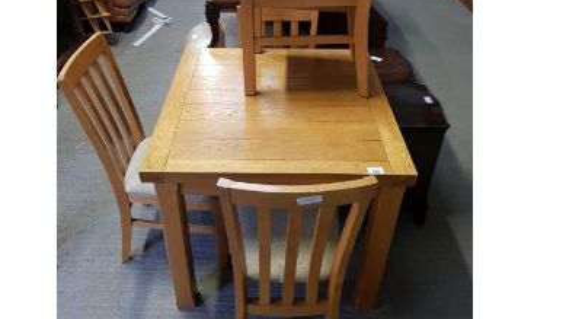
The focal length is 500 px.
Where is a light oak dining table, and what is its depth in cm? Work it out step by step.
Position in the image: (274, 143)
Edges: (154, 137), (408, 152)
Span in pixels = √((408 − 154)² + (152 − 137)²) = 254 px
Physical span ≈ 92.5 cm
Depth = focal length × physical span ÷ span in pixels = 500 × 92.5 ÷ 254 = 182.1 cm
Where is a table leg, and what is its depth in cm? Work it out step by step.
Position in the image: (178, 245)
Edges: (166, 182), (189, 308)
Span in pixels = √((189 − 166)² + (308 − 182)²) = 128 px
Physical span ≈ 46.5 cm
Depth = focal length × physical span ÷ span in pixels = 500 × 46.5 ÷ 128 = 181.6 cm
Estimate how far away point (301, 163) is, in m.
1.69
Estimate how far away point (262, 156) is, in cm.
171.6
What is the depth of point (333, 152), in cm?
173.3
